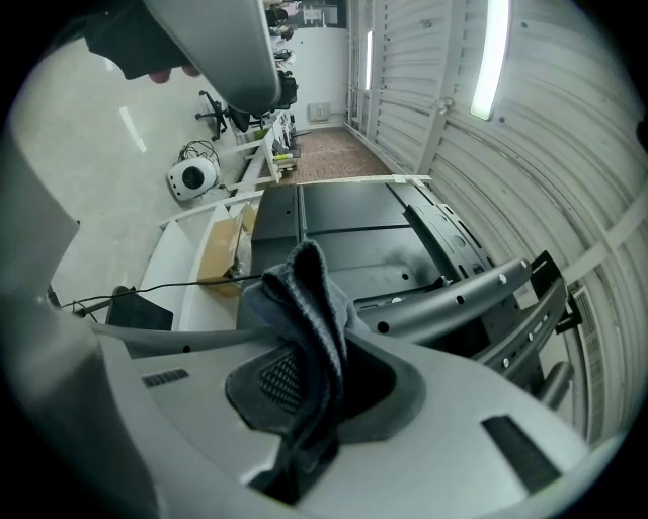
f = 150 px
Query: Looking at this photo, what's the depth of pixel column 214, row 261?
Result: I'd estimate 558 millimeters.
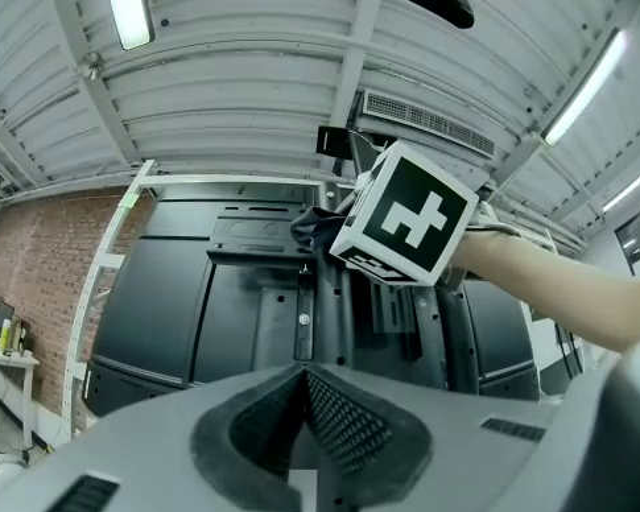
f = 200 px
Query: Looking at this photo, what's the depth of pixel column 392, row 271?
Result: I'd estimate 127 millimeters.
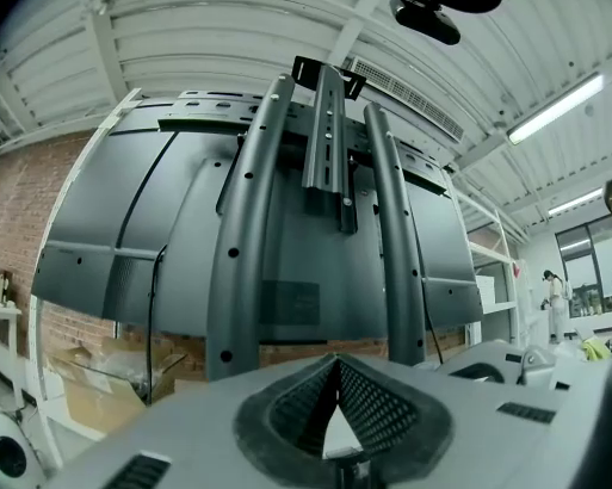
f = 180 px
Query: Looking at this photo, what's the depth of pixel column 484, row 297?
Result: I'd estimate 877 millimeters.
